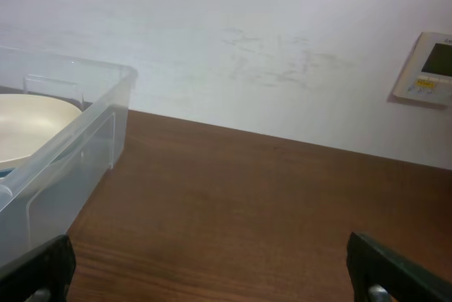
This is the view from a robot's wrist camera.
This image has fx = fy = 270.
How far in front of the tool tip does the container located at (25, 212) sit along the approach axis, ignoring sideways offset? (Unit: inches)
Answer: about 3.6 in
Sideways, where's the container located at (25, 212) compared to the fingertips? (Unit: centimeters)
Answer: left 13.5 cm
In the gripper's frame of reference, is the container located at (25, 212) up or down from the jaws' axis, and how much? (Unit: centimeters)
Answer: down 5.5 cm
